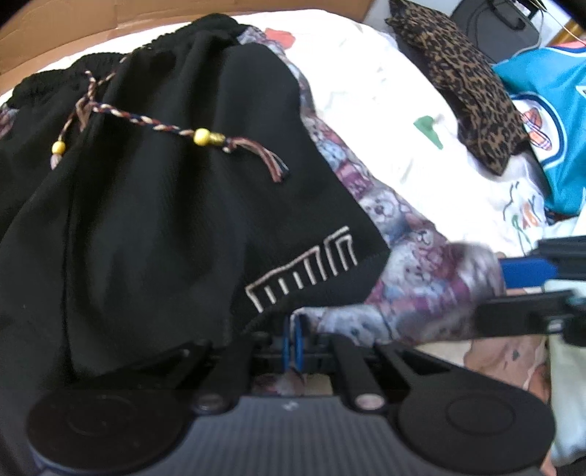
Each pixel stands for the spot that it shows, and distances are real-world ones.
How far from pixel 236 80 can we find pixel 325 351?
0.272m

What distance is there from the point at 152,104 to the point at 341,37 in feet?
1.171

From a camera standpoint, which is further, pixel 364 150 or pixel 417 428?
pixel 364 150

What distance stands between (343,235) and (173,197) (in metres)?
0.152

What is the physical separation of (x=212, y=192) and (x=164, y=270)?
77 millimetres

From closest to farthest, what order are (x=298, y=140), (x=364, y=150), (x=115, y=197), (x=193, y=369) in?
1. (x=193, y=369)
2. (x=115, y=197)
3. (x=298, y=140)
4. (x=364, y=150)

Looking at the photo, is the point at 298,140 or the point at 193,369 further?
the point at 298,140

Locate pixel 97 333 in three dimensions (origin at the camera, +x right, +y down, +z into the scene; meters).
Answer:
(-0.146, 0.056, 0.163)

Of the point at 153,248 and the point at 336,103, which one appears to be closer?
the point at 153,248

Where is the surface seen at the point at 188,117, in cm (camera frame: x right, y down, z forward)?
(-9.4, -13.3, 21.6)

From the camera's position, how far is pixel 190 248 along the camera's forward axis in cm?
20.7

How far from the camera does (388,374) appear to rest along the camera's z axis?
81 mm

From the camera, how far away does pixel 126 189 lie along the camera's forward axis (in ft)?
0.634

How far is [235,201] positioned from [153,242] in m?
0.076

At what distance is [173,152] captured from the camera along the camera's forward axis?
20.7cm

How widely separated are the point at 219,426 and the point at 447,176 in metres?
0.390

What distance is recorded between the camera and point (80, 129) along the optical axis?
0.622ft

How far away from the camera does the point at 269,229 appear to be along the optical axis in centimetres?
22.5

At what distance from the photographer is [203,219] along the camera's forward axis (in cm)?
21.5

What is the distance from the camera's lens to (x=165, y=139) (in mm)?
205

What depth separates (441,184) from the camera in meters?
0.315

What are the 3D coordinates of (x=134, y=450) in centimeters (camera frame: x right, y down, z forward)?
(-3.1, 3.8, 3.8)

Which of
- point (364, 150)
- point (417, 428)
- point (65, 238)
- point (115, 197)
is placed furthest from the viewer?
point (364, 150)
